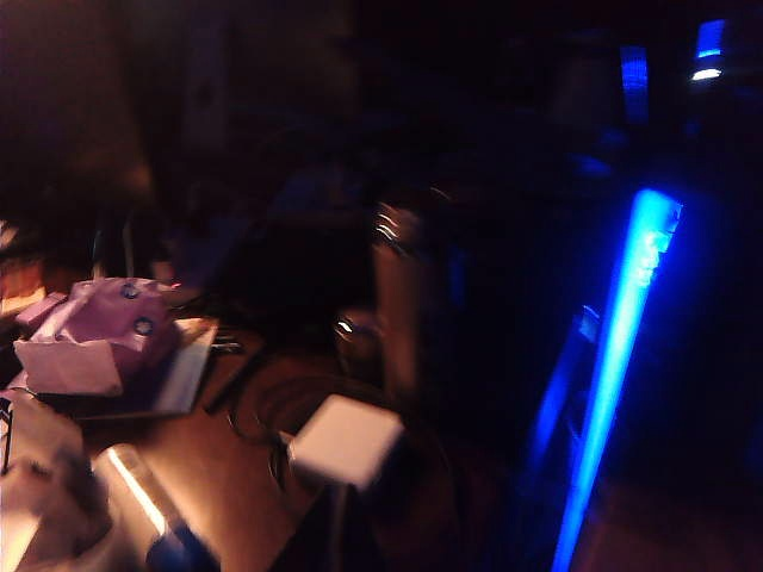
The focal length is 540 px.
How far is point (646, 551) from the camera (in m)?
0.40
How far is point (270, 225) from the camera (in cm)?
87.1
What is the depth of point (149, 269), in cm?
70.5
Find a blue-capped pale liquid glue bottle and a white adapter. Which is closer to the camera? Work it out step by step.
Blue-capped pale liquid glue bottle: pixel (162, 539), depth: about 39.2 cm
White adapter: pixel (346, 443), depth: about 47.4 cm
Compare the depths: 39.2 < 47.4
Closer: blue-capped pale liquid glue bottle
